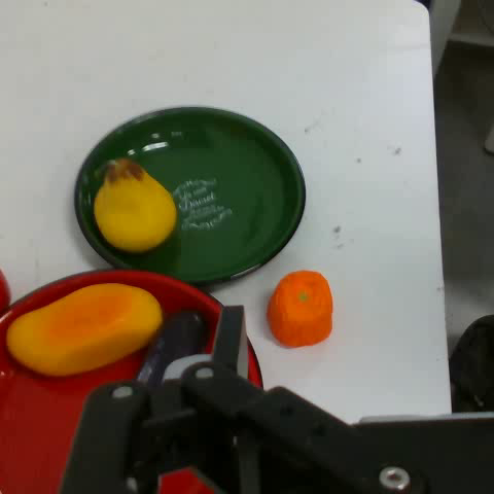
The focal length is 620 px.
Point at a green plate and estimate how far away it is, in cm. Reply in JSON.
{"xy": [233, 177], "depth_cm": 64.5}
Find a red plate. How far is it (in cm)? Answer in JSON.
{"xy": [13, 416], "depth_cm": 49.6}
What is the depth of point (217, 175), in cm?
64.5
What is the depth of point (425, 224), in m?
0.631
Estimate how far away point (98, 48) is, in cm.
74.1
